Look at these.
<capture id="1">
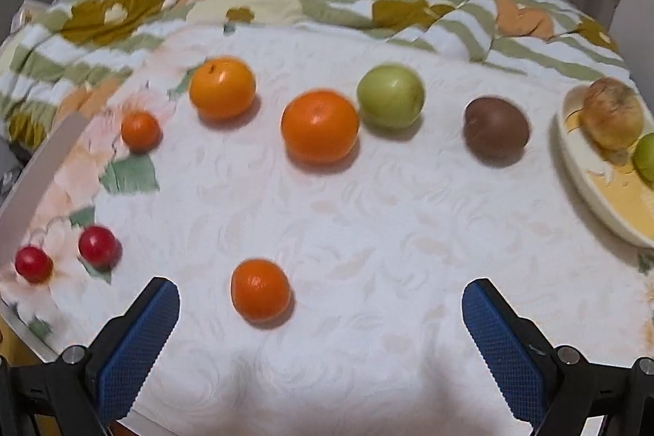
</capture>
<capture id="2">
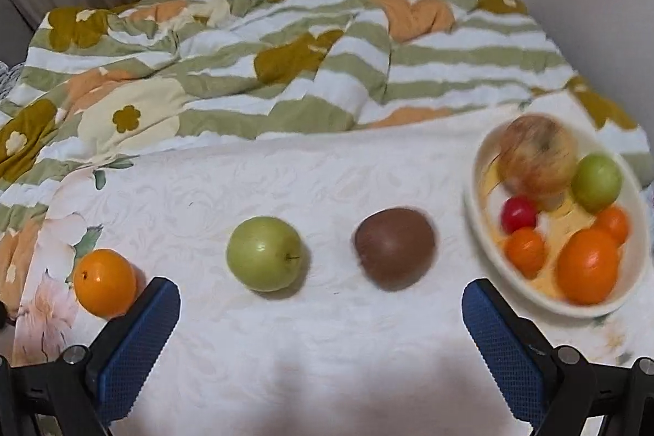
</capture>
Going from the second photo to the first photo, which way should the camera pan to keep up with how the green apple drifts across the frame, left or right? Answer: Right.
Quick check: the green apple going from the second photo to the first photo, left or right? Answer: Right.
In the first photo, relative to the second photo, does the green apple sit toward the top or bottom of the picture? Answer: Top.
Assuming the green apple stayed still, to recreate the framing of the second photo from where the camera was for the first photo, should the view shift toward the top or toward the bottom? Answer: Toward the top.
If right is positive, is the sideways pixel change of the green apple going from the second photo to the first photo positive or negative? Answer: Positive.
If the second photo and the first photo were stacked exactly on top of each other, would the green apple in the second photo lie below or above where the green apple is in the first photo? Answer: Below.
